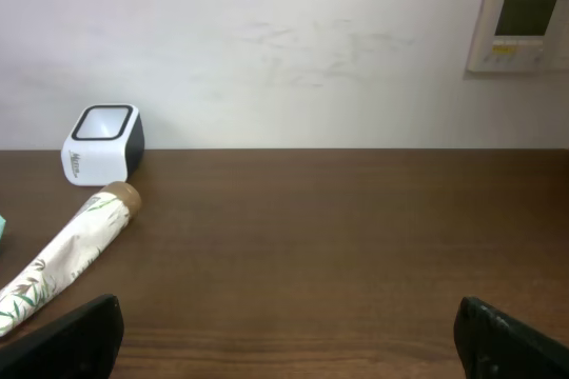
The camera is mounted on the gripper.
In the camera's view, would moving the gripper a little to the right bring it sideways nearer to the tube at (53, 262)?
No
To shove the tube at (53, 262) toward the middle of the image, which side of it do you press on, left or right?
Left
